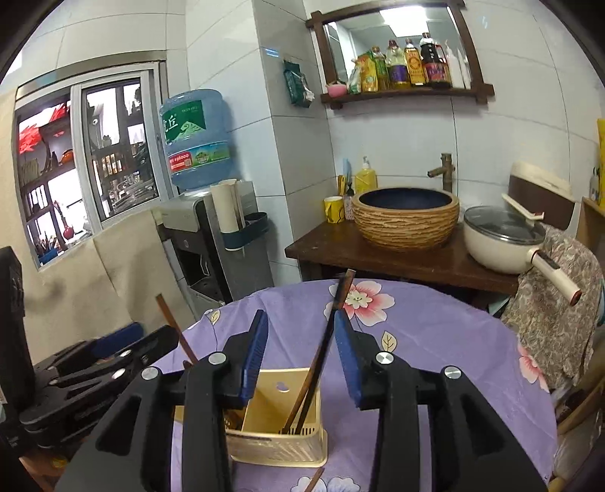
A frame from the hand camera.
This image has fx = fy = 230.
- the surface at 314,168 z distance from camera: 0.95 m.
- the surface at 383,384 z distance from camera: 0.06 m.
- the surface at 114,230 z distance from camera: 0.72 m.
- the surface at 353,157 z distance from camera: 1.01 m.
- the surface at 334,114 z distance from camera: 0.96 m.
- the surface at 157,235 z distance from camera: 0.90 m.
